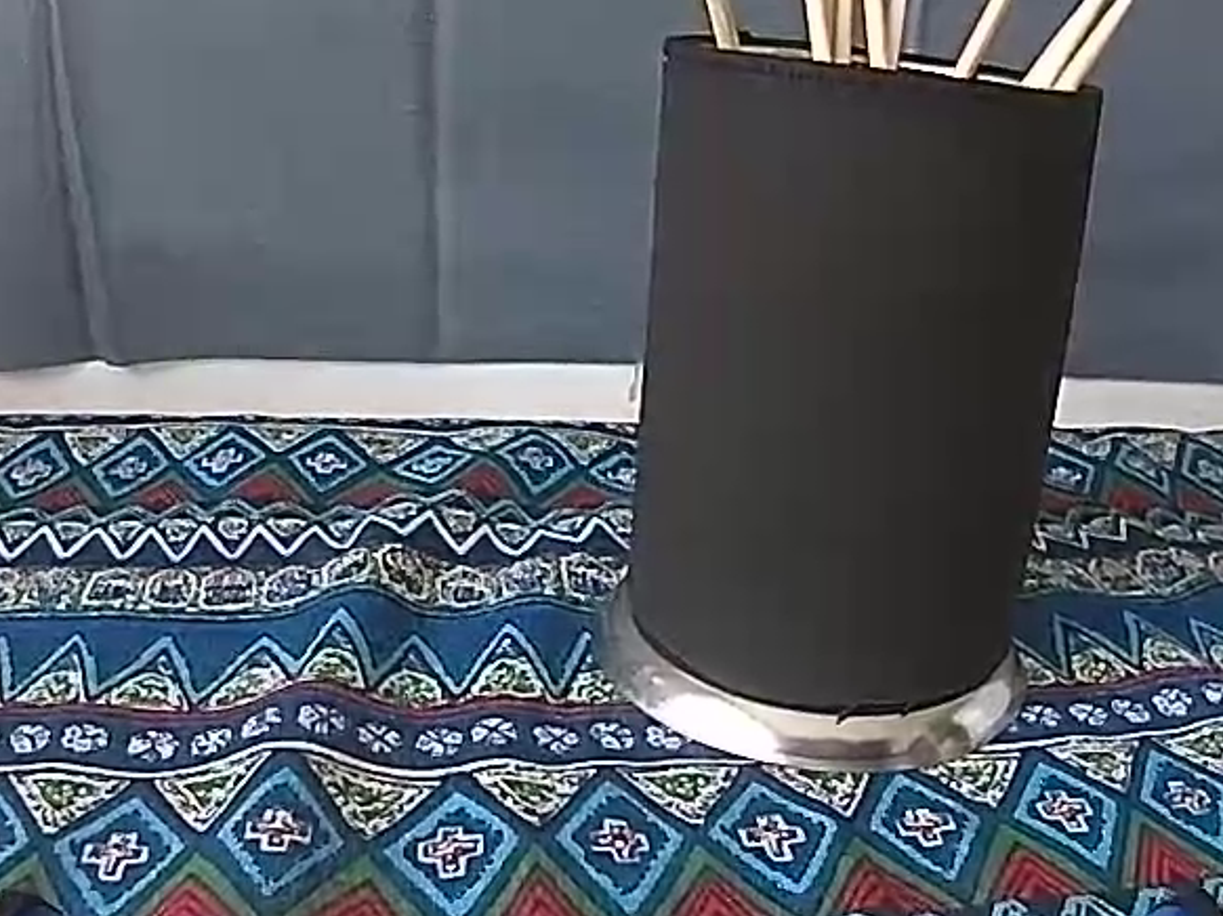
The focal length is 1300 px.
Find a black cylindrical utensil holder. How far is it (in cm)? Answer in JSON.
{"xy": [864, 257], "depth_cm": 26.7}
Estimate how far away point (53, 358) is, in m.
0.527
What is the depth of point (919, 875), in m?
0.273
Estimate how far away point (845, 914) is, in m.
0.260
